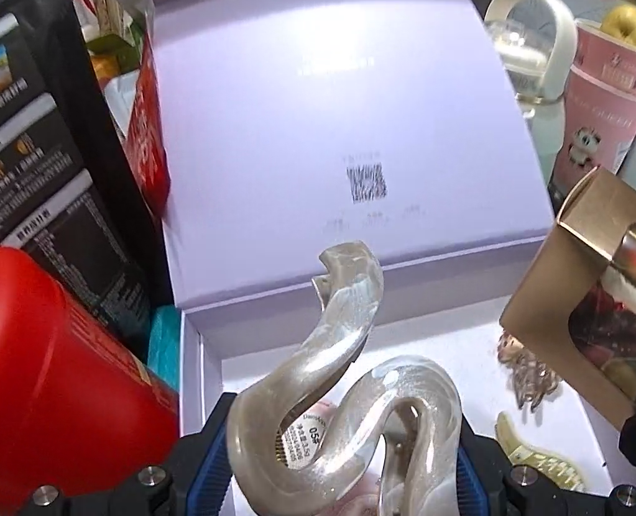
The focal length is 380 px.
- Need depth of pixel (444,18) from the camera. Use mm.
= 213
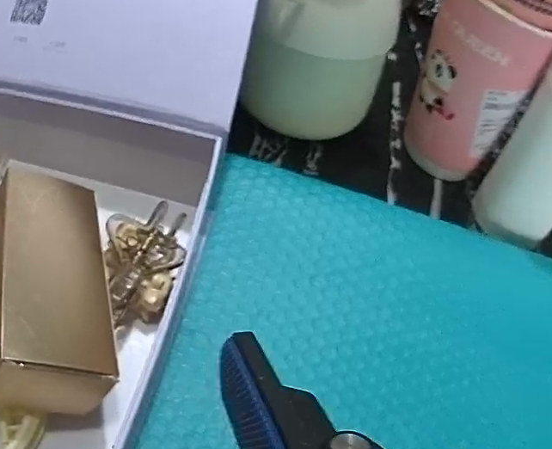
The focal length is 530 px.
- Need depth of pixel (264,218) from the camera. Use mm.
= 288
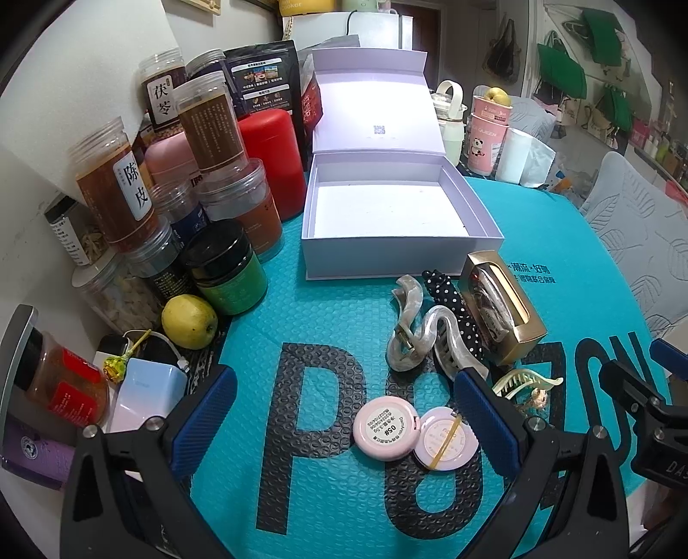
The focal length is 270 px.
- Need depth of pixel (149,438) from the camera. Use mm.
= 54
